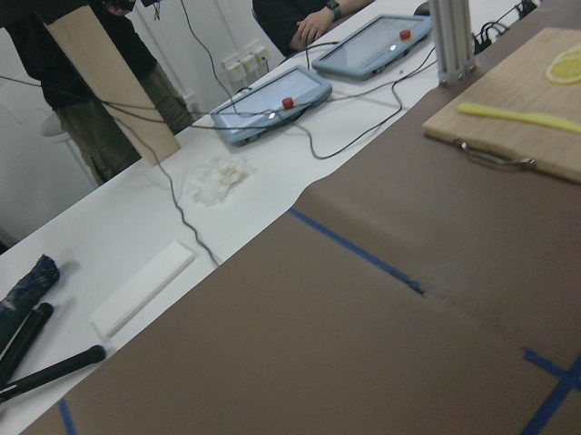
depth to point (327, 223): 568 mm
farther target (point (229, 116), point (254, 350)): point (229, 116)
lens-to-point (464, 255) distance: 457 mm
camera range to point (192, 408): 478 mm
